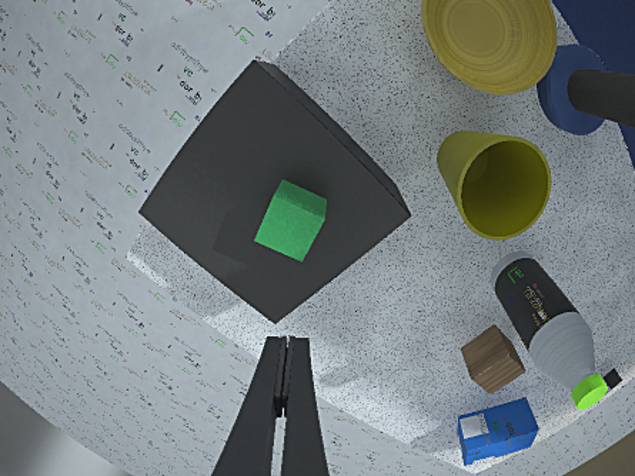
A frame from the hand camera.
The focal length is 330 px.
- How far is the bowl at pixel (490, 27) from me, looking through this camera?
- 0.220 meters
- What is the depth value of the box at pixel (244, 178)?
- 0.225 meters
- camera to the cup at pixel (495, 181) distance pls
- 0.262 meters
